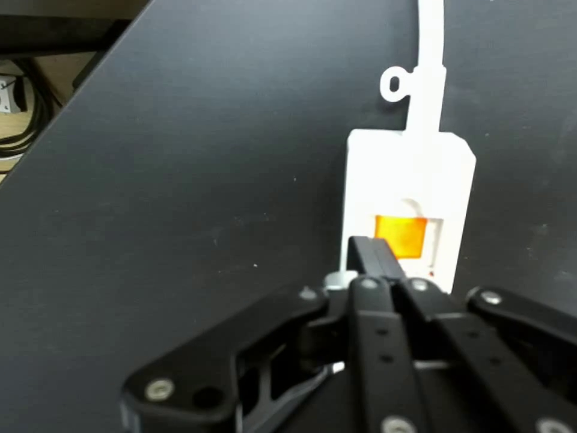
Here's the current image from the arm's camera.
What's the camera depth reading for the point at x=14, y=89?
40.1 inches
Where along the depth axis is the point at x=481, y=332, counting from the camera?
3.9 inches
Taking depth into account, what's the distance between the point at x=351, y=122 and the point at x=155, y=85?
3.8 inches
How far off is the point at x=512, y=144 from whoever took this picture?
7.9 inches
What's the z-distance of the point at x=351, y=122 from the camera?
8.2 inches
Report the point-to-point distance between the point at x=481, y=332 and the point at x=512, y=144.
5.2 inches
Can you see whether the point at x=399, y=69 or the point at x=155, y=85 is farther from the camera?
The point at x=155, y=85
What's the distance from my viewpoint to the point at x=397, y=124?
8.1 inches
